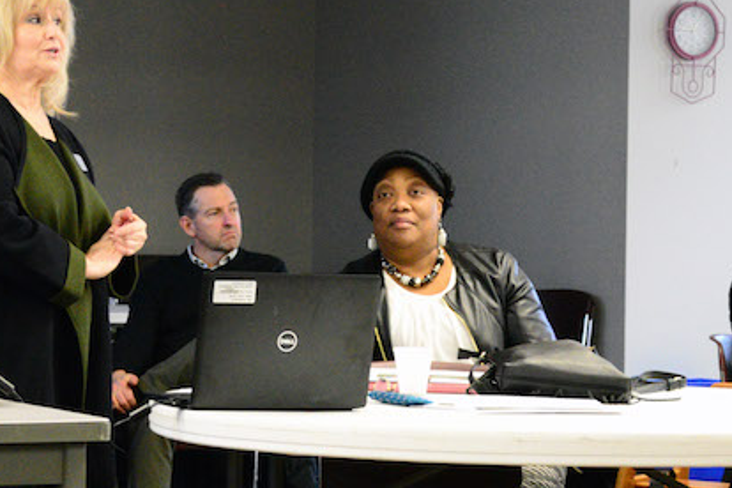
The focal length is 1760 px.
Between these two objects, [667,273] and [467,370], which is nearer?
[467,370]

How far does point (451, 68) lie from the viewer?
32.3 ft

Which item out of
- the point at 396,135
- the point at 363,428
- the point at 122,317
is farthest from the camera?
the point at 396,135

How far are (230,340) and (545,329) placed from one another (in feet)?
5.72

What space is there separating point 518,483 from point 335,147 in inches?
291

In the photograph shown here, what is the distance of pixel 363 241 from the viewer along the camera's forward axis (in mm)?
10745

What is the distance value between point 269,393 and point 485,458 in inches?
15.3

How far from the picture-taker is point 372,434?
263cm

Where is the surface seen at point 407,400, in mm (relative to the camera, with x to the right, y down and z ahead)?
(70, 263, 2963)

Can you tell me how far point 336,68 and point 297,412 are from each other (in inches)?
332

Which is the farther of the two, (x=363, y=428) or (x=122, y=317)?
(x=122, y=317)

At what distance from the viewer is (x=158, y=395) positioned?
2.99m

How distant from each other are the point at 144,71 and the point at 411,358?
809cm

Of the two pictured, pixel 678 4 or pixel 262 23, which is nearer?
pixel 678 4

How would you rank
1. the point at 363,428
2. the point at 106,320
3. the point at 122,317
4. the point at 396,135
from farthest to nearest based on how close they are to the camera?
1. the point at 396,135
2. the point at 122,317
3. the point at 106,320
4. the point at 363,428

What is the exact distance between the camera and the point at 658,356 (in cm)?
869

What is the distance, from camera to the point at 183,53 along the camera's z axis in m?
11.1

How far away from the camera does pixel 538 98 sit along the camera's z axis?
9.18m

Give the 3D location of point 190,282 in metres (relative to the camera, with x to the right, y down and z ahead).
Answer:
(-0.56, 0.12, 5.59)

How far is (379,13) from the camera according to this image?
10.6m

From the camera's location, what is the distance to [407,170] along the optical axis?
4254 millimetres

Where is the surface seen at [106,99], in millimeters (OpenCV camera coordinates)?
(-1587, -884, 10805)

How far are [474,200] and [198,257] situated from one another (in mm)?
4091
